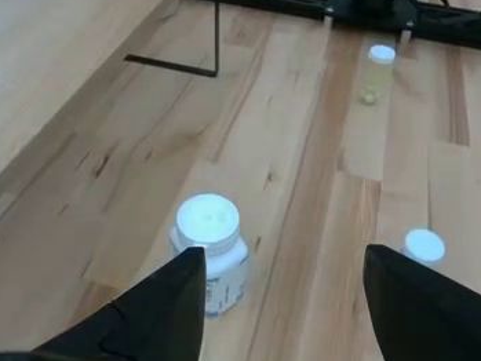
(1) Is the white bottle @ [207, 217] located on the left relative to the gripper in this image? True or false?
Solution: True
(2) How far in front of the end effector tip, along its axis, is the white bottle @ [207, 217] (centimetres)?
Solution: 15.8 centimetres
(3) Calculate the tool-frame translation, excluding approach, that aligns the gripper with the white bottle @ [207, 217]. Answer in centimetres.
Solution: Left 3.3 centimetres, down 5.5 centimetres
